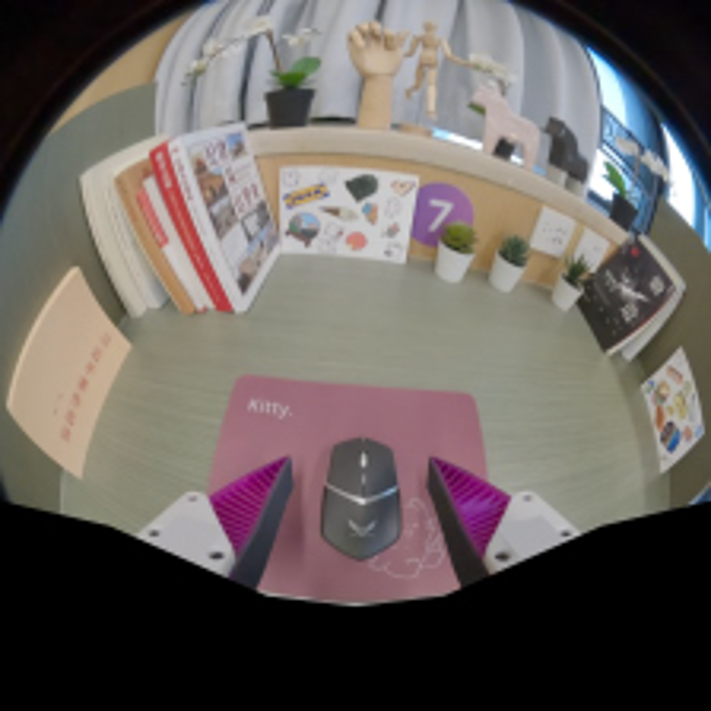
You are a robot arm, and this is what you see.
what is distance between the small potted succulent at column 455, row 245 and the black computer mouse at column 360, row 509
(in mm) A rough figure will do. 383
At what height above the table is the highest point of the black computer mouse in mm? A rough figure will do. 39
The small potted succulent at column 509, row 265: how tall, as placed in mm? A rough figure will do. 94
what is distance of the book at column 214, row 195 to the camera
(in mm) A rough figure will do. 253
